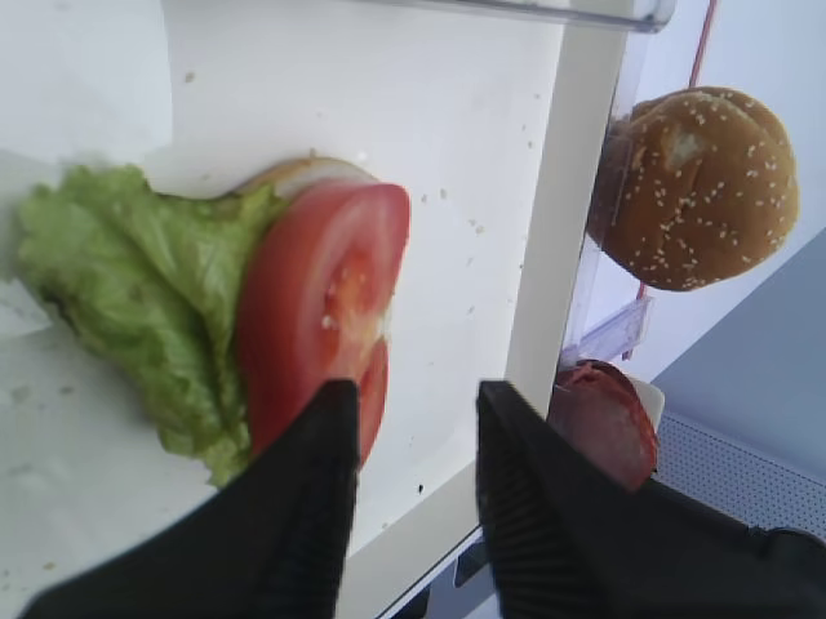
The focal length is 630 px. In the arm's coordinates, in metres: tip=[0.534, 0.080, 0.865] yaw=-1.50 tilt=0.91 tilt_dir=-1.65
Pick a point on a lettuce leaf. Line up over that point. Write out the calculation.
Lettuce leaf: pixel (142, 267)
Going straight down, the gripper lands at: (274, 350)
Offset right in the image ≈ -0.014 m
Offset up in the image ≈ 0.019 m
Image right, in the arm's axes = (cos(yaw), sin(yaw)) = (cos(-1.50), sin(-1.50)) = (0.071, -0.997)
Image up, in the arm's axes = (-sin(yaw), cos(yaw)) = (0.997, 0.071)
Move = offset right × image right + offset up × image up = -0.014 × (0.071, -0.997) + 0.019 × (0.997, 0.071) = (0.018, 0.015) m
Goal = tip + move = (0.534, 0.080) + (0.018, 0.015) = (0.552, 0.095) m
Distance to move = √(0.018² + 0.015²) = 0.023 m
Lined up already (within 0.02 m)? 0.023 ≥ 0.02, so no
